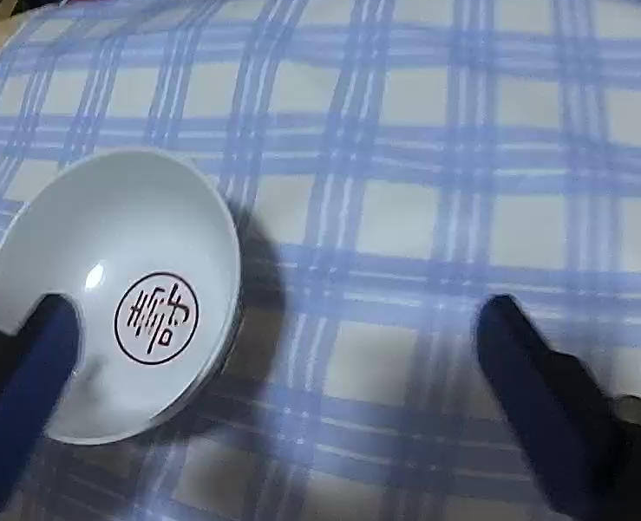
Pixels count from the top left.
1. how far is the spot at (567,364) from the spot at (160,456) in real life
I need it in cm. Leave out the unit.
16.1
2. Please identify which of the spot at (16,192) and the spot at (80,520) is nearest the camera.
spot at (80,520)
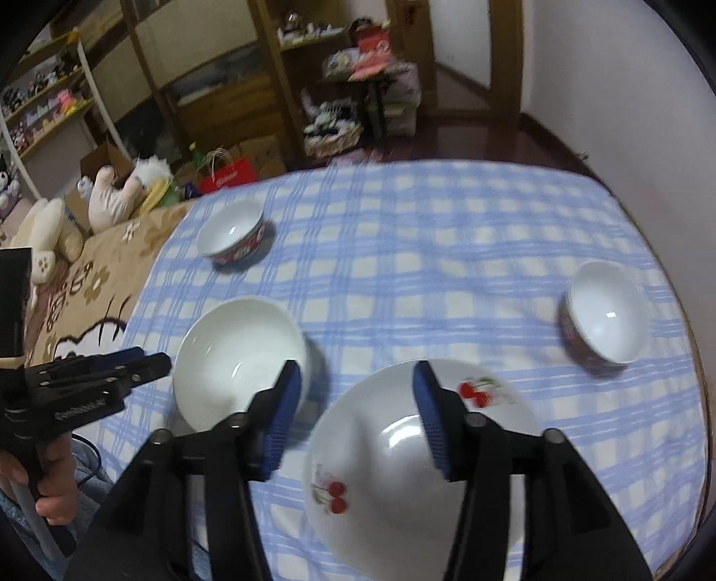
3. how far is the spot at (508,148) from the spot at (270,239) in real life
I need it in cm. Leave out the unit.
162.2
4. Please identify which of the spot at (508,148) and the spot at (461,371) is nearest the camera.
spot at (461,371)
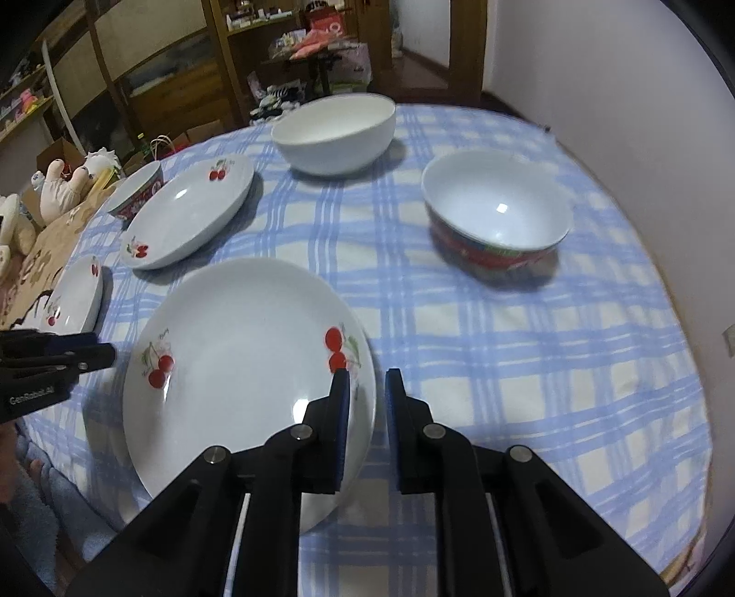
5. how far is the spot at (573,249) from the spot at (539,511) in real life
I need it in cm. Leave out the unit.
23.6
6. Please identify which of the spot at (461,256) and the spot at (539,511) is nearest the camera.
spot at (539,511)
